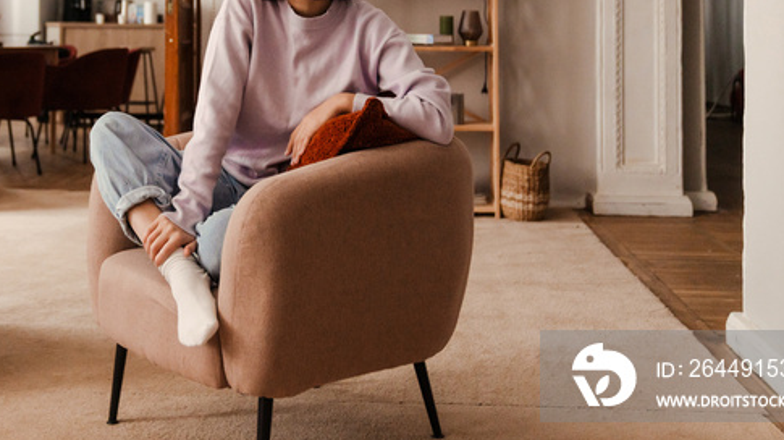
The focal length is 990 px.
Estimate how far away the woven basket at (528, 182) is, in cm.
464.1
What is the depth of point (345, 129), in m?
1.76
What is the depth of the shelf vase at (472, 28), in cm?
478.9
